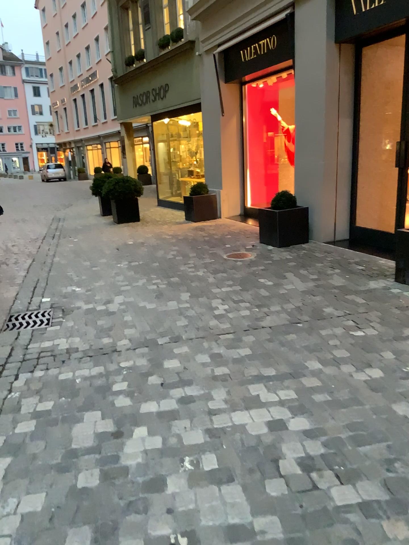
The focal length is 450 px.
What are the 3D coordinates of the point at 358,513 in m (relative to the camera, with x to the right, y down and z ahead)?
(0.55, 0.88, 1.62)

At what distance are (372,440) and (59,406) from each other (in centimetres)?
161

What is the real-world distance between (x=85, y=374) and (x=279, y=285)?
2.21 m

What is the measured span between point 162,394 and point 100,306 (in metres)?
1.78

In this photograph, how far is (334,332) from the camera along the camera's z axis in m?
3.24

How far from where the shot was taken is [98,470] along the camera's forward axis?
1.92 meters

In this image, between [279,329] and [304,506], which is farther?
[279,329]

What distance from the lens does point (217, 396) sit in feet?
8.12

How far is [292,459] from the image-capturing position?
1.92 metres

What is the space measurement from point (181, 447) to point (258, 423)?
0.40 metres

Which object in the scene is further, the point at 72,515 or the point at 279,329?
the point at 279,329

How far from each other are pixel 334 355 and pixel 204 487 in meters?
1.40

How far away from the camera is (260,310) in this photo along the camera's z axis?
3.76m

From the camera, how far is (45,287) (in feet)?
16.0

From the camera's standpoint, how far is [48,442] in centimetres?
214

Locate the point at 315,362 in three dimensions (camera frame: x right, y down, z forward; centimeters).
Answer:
(69, 59, 280)

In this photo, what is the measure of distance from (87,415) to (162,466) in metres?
0.62

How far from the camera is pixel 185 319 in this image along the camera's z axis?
366cm

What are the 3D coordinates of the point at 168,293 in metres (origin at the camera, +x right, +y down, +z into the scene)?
(-0.34, 0.26, 4.35)

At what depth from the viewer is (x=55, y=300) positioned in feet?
14.5
